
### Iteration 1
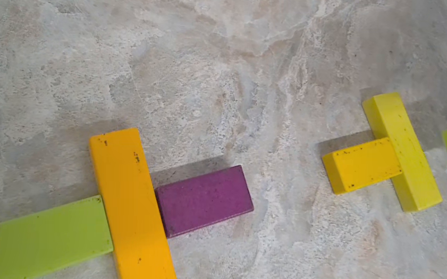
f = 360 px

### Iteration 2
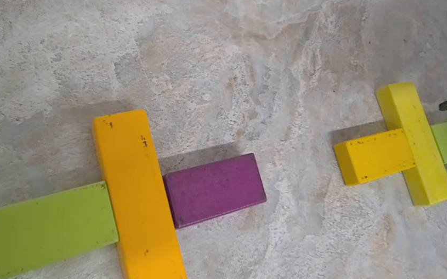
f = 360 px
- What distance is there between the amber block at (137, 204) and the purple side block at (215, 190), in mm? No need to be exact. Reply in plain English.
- Estimated: 44 millimetres.
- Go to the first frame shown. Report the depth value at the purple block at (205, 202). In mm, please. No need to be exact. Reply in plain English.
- Close to 214 millimetres.
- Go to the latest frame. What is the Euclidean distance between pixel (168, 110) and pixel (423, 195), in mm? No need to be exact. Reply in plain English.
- roughly 197 millimetres
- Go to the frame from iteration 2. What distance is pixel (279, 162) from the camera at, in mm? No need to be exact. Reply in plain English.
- Roughly 240 millimetres.
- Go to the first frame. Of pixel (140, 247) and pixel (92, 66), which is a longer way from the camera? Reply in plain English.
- Looks like pixel (92, 66).
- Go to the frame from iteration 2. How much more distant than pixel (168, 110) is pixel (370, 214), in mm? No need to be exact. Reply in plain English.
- The gap is 50 millimetres.
